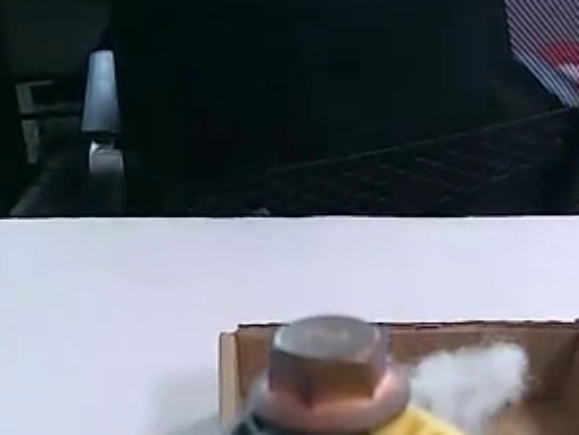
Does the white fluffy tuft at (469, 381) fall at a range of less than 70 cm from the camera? Yep
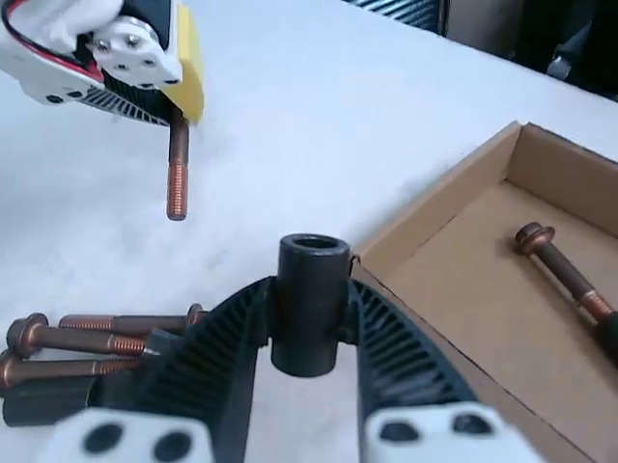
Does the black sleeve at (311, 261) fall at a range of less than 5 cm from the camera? Nope
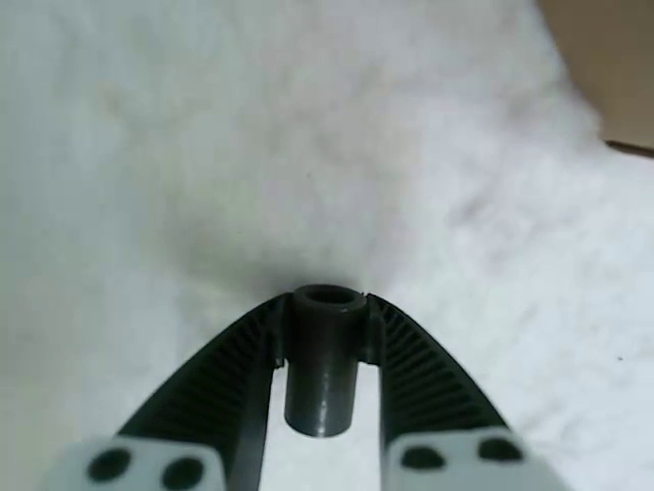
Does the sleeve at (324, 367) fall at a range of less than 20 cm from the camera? Yep
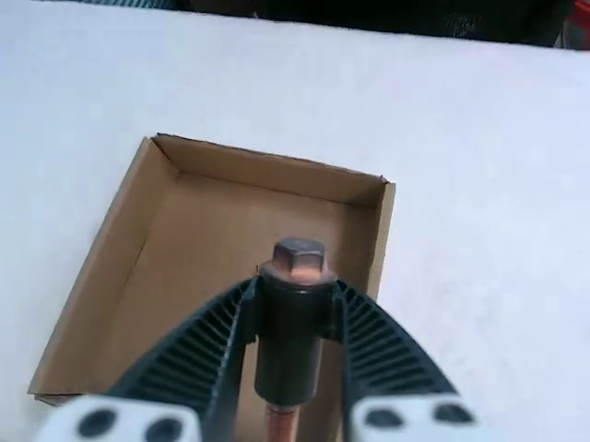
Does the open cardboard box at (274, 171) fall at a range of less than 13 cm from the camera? Nope
